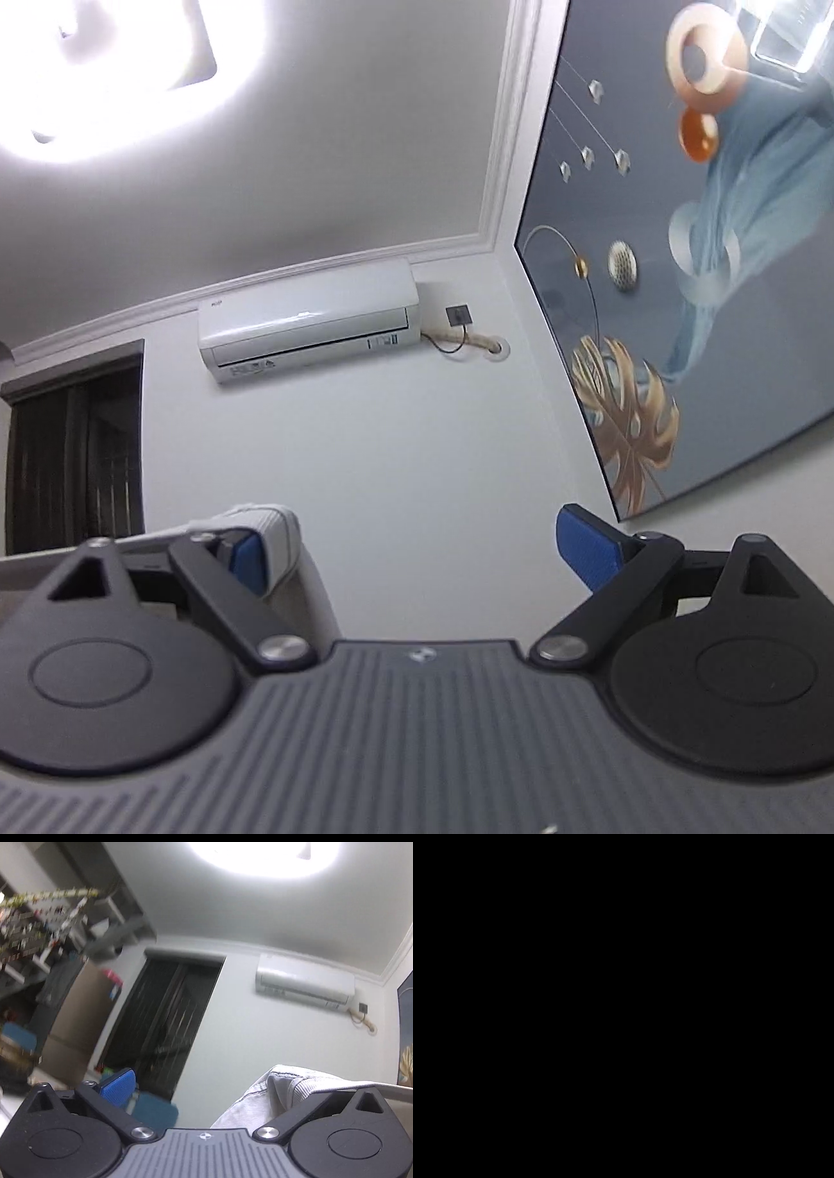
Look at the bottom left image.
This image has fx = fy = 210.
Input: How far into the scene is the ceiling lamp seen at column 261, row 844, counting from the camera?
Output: 0.95 m.
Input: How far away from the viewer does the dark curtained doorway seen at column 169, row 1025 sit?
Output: 2.01 m.
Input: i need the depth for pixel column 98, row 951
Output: 2.32 m.
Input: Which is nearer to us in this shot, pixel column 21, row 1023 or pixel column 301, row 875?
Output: Pixel column 301, row 875.
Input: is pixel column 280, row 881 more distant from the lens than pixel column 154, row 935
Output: No.
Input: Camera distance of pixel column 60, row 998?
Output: 1.58 m.
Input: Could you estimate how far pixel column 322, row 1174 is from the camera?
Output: 0.04 m.
